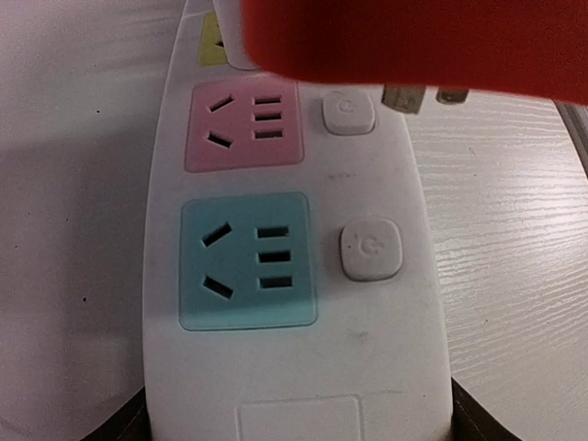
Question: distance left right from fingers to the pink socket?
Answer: The arm's lateral step to align the jaws with the pink socket is 16 millimetres left.

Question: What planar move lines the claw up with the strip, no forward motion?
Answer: Getting the TCP in line with the strip takes 1 millimetre left and 26 millimetres up.

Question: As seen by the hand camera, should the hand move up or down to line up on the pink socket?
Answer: In my own camera frame, to point at the pink socket I have to go up.

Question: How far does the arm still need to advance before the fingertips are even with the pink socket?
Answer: Only counting the approach direction, the pink socket is forward of the fingertip plane by 31 millimetres.

